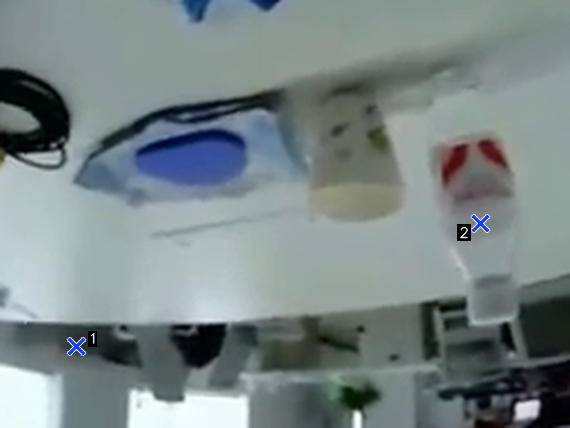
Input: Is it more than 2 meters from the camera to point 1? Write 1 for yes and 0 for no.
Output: 1
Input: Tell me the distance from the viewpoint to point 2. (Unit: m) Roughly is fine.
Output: 0.3
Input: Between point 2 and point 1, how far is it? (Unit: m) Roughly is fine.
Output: 3.0
